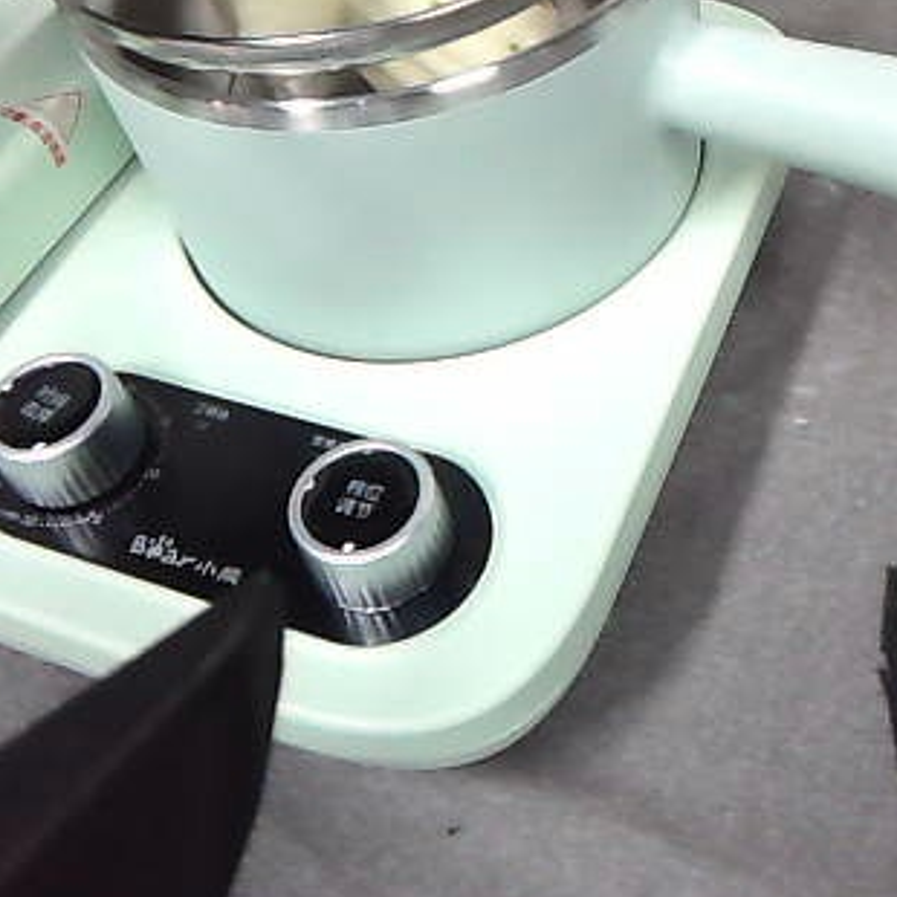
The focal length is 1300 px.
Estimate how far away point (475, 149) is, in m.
0.286
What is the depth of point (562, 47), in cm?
28.2
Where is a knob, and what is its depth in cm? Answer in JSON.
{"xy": [62, 423], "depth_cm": 30.7}
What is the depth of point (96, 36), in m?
0.291
